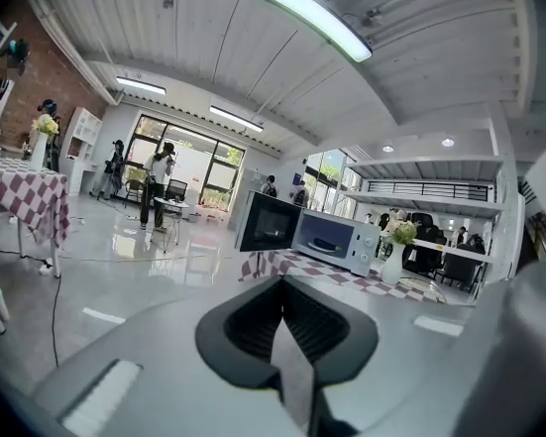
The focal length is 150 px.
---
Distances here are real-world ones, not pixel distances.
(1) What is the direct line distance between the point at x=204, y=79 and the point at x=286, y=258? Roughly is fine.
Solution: 326 cm.
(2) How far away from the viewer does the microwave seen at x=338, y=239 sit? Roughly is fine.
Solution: 74 cm.
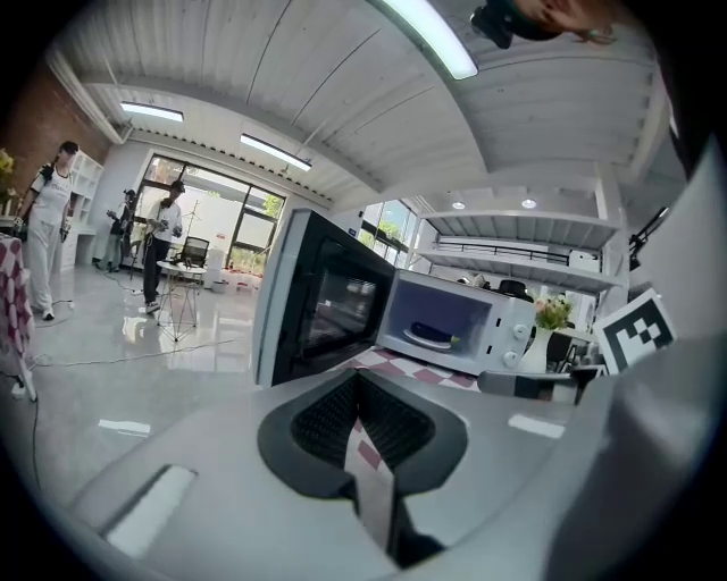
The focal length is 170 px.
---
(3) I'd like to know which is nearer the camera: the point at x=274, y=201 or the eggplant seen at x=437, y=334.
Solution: The eggplant seen at x=437, y=334.
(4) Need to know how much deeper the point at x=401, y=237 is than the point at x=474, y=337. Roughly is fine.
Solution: 438 cm.
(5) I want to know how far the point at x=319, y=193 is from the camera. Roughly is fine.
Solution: 393 cm.
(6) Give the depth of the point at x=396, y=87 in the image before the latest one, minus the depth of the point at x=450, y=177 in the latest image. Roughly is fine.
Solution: -94 cm.
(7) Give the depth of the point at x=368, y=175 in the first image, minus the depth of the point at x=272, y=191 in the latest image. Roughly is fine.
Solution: -136 cm.
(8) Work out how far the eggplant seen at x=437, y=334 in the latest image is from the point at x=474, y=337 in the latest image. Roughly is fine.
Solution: 11 cm.
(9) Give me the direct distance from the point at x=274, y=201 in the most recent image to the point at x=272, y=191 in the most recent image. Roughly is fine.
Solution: 25 cm.
